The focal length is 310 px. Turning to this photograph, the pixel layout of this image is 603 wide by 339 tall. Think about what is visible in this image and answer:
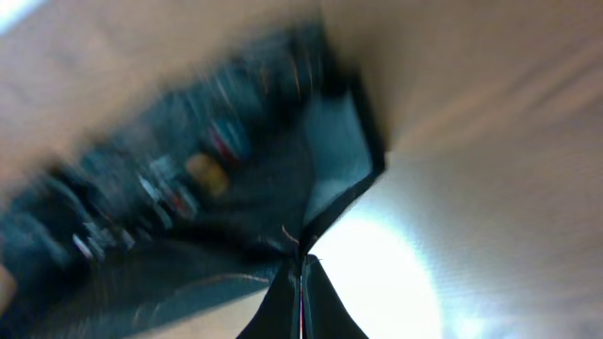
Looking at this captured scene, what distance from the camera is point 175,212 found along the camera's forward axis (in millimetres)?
380

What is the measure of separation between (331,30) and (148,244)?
34.4 cm

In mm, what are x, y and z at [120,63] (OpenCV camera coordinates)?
(-218, -128, 371)

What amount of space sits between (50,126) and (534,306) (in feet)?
2.012

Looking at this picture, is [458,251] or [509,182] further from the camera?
[458,251]

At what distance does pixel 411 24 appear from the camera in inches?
10.35

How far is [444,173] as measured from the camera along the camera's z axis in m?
0.275

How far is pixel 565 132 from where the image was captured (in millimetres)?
241

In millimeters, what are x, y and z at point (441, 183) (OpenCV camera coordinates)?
(130, 14, 277)

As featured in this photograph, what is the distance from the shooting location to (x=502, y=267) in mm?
273

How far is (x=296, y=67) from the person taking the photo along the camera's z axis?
11.85 inches

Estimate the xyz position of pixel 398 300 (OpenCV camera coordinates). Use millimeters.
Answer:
(101, 136, 310)

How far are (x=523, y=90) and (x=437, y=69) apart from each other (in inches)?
2.69

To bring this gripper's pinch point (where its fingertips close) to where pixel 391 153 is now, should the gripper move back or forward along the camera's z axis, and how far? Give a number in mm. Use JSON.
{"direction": "forward", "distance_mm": 192}

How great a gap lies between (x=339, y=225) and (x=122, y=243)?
0.991ft

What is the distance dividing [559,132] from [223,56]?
0.313m

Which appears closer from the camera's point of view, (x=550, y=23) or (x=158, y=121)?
(x=550, y=23)

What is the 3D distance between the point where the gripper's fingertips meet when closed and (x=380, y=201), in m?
0.219

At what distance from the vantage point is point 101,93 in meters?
0.389

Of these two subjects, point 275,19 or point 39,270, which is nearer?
point 275,19

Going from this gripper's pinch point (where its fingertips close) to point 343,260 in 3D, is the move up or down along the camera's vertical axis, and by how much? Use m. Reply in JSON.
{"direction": "down", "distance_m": 0.062}

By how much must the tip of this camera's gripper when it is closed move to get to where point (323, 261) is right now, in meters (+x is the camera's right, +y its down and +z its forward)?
(0.027, 0.066, 0.234)

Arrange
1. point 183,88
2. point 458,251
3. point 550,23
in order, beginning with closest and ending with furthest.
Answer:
point 550,23
point 458,251
point 183,88

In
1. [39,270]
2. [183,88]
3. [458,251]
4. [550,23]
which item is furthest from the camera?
[39,270]

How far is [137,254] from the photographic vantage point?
0.407 metres

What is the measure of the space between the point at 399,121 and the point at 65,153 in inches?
17.63

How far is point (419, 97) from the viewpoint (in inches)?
10.66
